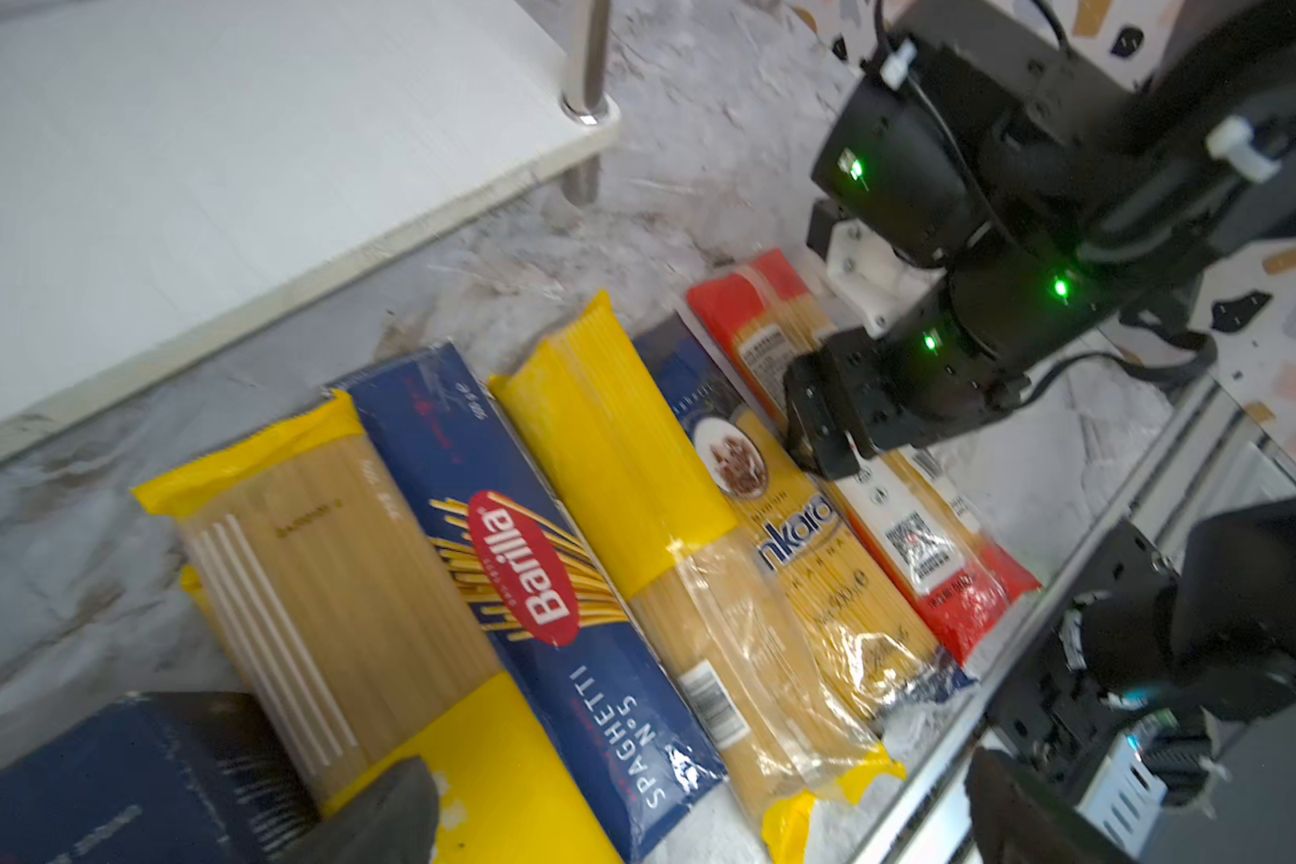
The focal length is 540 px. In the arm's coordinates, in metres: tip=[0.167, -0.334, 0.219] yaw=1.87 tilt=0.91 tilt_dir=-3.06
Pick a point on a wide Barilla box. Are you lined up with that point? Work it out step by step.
Wide Barilla box: at (642, 759)
Going straight down, the gripper lands at: (608, 747)
Error right in the picture ≈ 0.015 m
Error up in the picture ≈ -0.005 m
Picture right, in the arm's axes = (cos(yaw), sin(yaw)) = (cos(1.87), sin(1.87)) = (-0.295, 0.956)
Picture up, in the arm's axes = (-sin(yaw), cos(yaw)) = (-0.956, -0.295)
Move = error right × picture right + error up × picture up = 0.015 × (-0.295, 0.956) + (-0.005) × (-0.956, -0.295) = (0.000, 0.016) m
Target = tip + move = (0.167, -0.334) + (0.000, 0.016) = (0.167, -0.318) m
Length of the move = √(0.000² + 0.016²) = 0.016 m
Lined up (within 0.02 m)? 0.016 < 0.02, so yes
